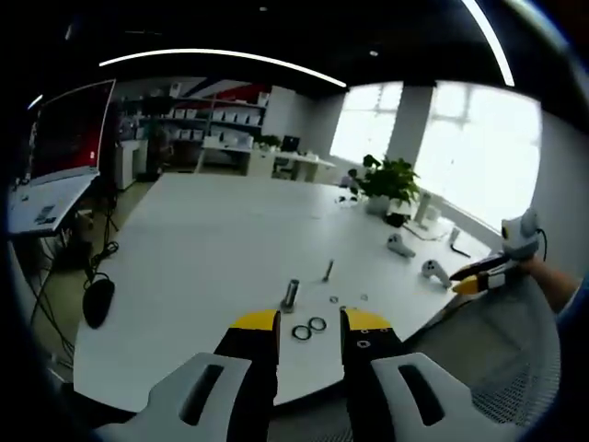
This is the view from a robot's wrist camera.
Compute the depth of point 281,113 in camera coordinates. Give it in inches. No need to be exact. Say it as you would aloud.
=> Two hundred eleven inches.
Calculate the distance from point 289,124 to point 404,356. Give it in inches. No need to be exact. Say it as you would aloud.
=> Two hundred fifty-four inches.
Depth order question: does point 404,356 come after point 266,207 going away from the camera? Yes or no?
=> No.
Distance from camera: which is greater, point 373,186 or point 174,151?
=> Point 174,151.
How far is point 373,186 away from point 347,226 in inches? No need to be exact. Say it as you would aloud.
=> Fourteen inches.
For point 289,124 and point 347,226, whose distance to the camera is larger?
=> Point 289,124.
